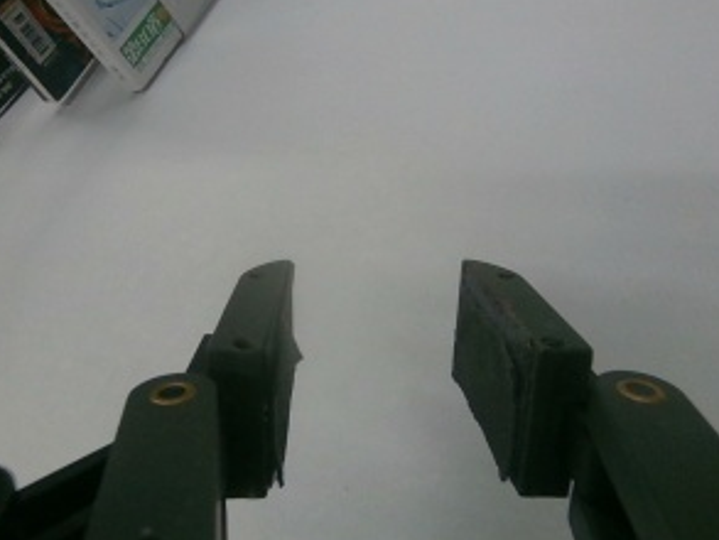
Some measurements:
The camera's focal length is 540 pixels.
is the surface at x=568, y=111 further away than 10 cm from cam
Yep.
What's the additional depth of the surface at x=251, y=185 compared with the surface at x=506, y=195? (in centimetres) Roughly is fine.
6 cm.
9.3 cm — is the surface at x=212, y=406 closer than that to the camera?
Yep.
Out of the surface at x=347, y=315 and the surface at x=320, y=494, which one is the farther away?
The surface at x=347, y=315.
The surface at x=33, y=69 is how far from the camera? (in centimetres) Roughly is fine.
34 cm.
